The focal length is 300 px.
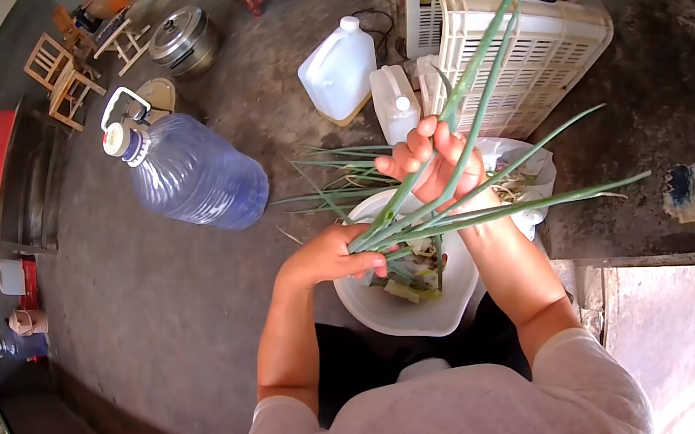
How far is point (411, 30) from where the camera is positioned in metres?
0.69

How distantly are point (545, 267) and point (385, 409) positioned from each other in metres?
0.26

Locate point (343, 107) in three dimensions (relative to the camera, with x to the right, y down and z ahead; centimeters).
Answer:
(-1.4, -28.1, 72.3)

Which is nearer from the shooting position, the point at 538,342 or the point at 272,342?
the point at 538,342

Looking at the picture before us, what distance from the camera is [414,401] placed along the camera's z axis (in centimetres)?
28.0

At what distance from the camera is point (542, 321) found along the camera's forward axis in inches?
11.18

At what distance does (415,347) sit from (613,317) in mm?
703

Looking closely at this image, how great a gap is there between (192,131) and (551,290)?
0.67m

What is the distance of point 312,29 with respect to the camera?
0.90m

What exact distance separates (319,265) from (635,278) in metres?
1.03

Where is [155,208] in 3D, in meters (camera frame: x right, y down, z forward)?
(-0.406, -0.011, 0.526)

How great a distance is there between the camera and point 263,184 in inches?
31.88

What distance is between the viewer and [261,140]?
2.956 ft

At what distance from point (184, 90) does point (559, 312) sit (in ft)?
4.44

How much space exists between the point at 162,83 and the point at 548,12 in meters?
1.04

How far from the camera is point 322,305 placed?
2.601ft

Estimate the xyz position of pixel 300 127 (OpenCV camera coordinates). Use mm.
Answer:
(-148, -273, 876)

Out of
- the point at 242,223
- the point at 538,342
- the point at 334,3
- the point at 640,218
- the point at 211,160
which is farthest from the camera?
the point at 334,3

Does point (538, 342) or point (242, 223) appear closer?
point (538, 342)

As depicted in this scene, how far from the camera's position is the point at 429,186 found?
0.972 feet

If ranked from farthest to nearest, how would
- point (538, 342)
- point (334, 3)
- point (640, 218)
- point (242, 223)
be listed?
point (334, 3) → point (242, 223) → point (640, 218) → point (538, 342)

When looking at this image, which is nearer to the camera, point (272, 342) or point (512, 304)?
point (512, 304)

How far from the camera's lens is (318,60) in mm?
606
